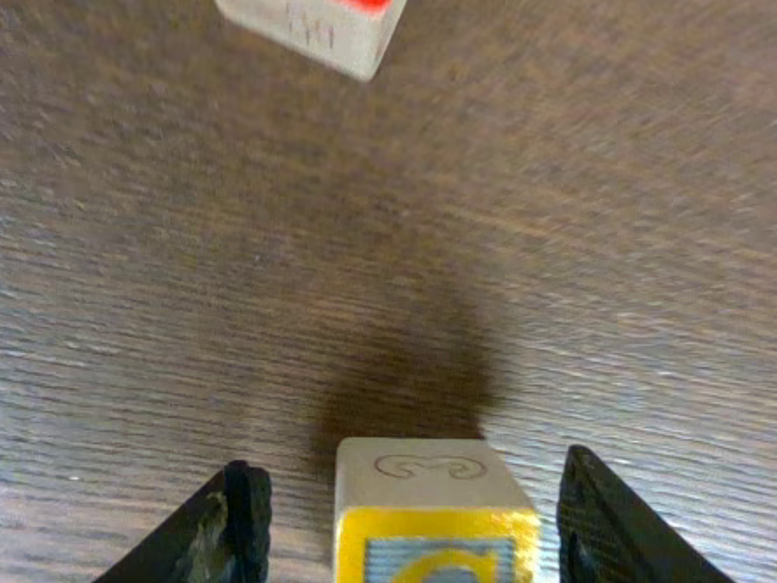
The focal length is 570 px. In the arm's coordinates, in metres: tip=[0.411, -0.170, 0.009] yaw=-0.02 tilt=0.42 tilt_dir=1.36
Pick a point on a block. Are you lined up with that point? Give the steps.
Block: at (434, 508)
Going straight down, the gripper lands at: (388, 490)
Error right in the image: about 0.006 m
Error up in the image: about 0.003 m
Image right, in the arm's axes = (cos(yaw), sin(yaw)) = (cos(-0.02), sin(-0.02)) = (1.000, -0.020)
Image up, in the arm's axes = (-sin(yaw), cos(yaw)) = (0.020, 1.000)
Move = error right * image right + error up * image up = 0.006 * (1.000, -0.020) + 0.003 * (0.020, 1.000) = (0.006, 0.003) m
Goal = tip + move = (0.411, -0.170) + (0.006, 0.003) = (0.417, -0.167) m
Length of the move = sqrt(0.006^2 + 0.003^2) = 0.007 m
Lined up (within 0.02 m)? 0.007 < 0.02, so yes
